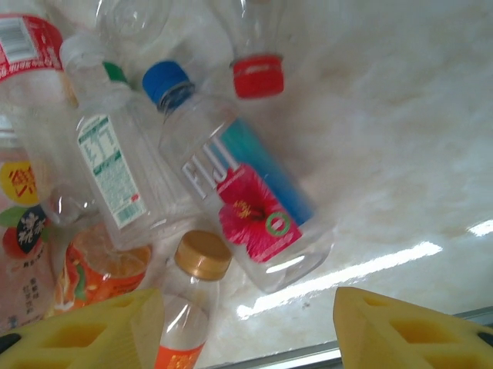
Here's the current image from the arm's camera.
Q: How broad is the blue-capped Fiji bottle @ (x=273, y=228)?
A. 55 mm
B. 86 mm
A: A.
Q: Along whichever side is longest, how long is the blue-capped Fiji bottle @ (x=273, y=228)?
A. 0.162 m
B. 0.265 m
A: A.
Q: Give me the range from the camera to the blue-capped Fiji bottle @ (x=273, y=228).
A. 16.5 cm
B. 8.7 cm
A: A.
